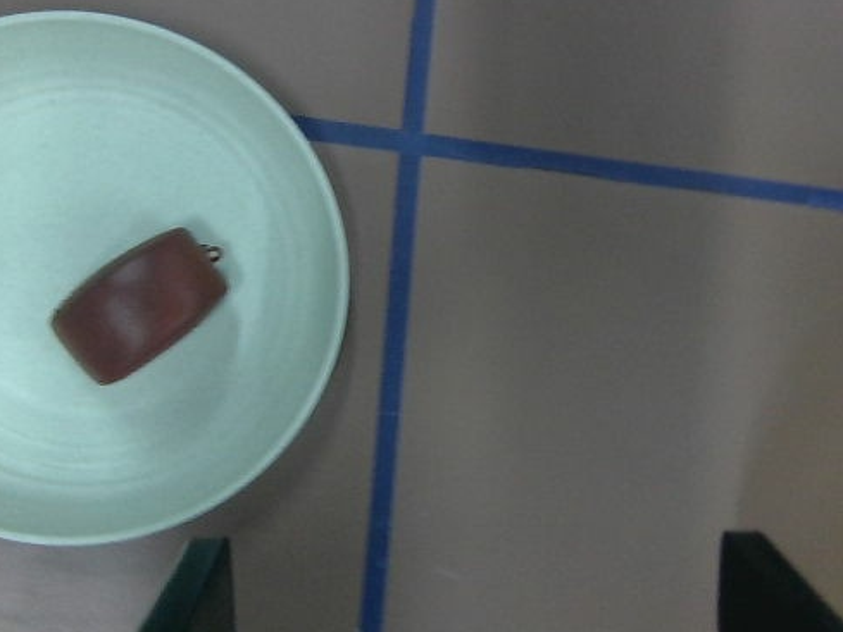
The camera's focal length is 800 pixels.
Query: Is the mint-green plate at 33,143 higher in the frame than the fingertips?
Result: Yes.
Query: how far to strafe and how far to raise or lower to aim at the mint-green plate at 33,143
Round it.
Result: 16 cm to the left, 9 cm up.
